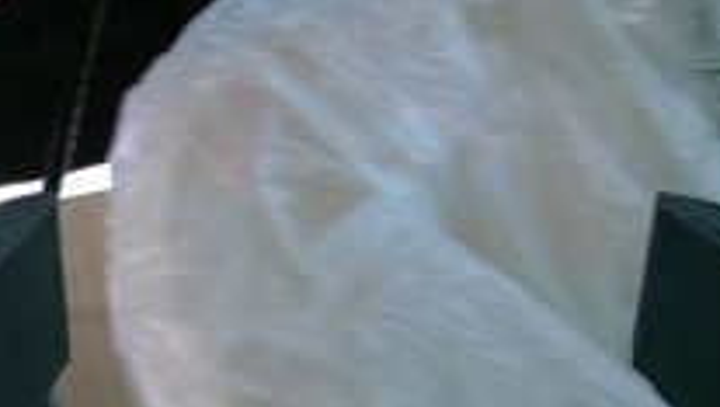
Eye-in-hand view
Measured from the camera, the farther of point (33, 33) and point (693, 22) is point (33, 33).
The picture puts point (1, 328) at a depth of 7.5 centimetres.
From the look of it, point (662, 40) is 25.4 centimetres from the camera.
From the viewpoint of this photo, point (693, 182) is 25.6 centimetres away.
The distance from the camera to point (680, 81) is 25.7 centimetres.
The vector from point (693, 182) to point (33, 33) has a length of 108.3 centimetres.
